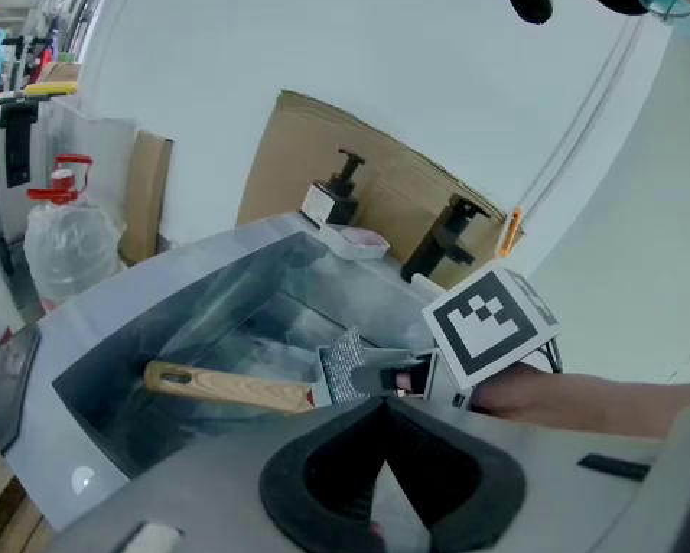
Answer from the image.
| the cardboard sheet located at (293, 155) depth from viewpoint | 45.9 centimeters |
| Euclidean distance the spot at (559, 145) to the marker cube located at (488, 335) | 51.2 centimeters |
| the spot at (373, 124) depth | 40.0 centimeters |
